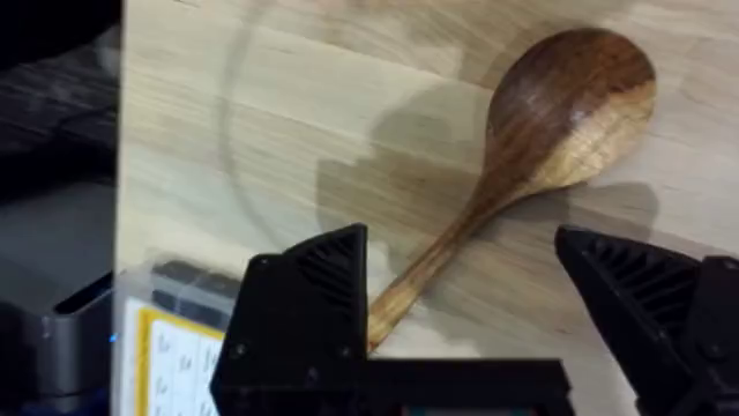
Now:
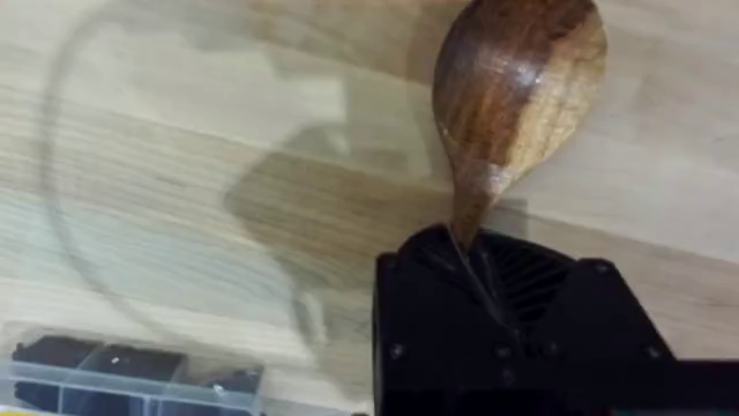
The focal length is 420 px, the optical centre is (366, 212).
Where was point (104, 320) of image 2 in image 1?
[210, 254]
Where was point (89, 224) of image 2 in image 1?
[203, 181]
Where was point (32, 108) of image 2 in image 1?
[170, 94]
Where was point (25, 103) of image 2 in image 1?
[166, 90]
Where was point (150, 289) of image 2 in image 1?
[242, 234]
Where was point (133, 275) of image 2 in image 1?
[231, 222]
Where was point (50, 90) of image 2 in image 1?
[181, 81]
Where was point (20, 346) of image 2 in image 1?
[156, 264]
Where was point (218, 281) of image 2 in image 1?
[290, 233]
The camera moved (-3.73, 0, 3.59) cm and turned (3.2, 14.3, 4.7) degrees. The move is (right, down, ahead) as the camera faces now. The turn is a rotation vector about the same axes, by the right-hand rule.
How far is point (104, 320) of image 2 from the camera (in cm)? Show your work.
Match in image 1: (210, 254)
Lens distortion: small
Without the rotation = (210, 254) rotated by (-3.2, -14.3, -4.7) degrees = (79, 305)
Shift in x = 79 - 104 = -25 px
Pixels from centre = 79 - 366 = -287 px
Depth = (focal length * move right - pixels from centre * move ahead) / shift = (420 * (-3.73) - (-287) * 3.59) / (-25) = (-1566.6 - (-1030.33)) / (-25) = -536.27 / (-25) = 21.5 cm
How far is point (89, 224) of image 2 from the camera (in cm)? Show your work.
Match in image 1: (203, 181)
Lens distortion: small
Without the rotation = (203, 181) rotated by (-3.2, -14.3, -4.7) degrees = (65, 222)
Shift in x = 65 - 89 = -24 px
Pixels from centre = 65 - 366 = -301 px
Depth = (focal length * move right - pixels from centre * move ahead) / shift = (420 * (-3.73) - (-301) * 3.59) / (-24) = (-1566.6 - (-1080.59)) / (-24) = -486.01 / (-24) = 20.3 cm
